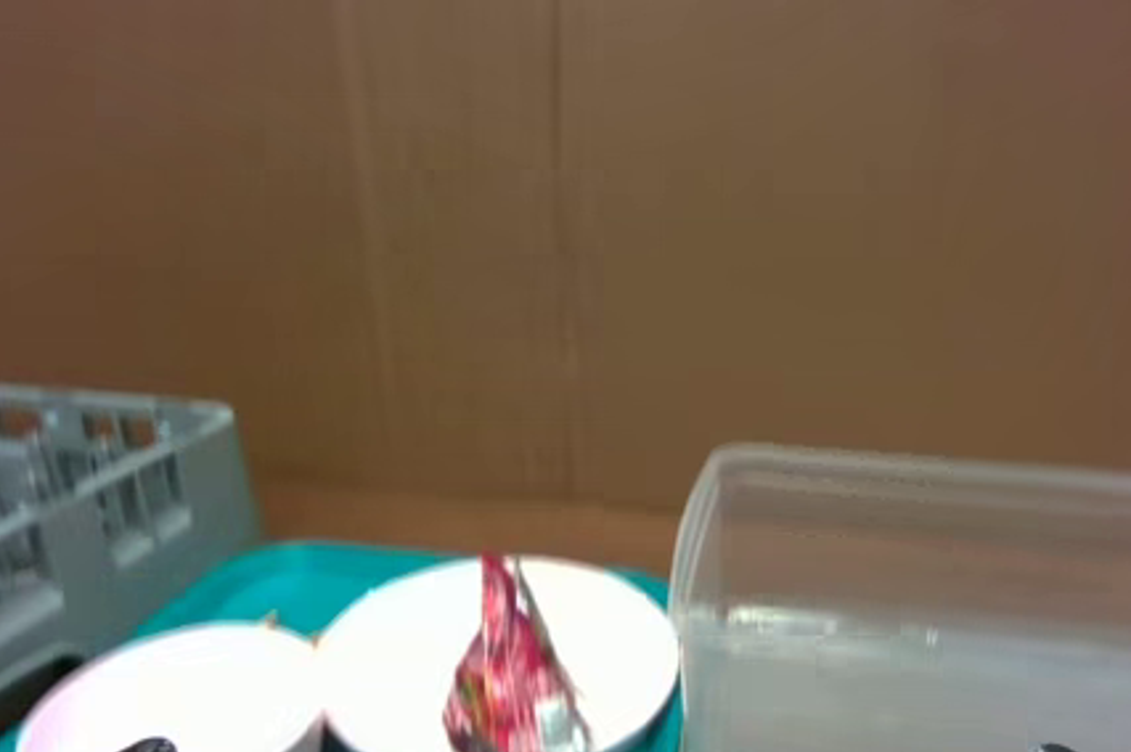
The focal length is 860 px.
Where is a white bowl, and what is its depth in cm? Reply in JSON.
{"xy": [213, 687], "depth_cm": 39.9}
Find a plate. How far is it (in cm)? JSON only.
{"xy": [395, 639], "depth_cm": 46.6}
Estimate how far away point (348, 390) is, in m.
0.666
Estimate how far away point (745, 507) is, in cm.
46.5
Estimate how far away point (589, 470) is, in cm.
65.2
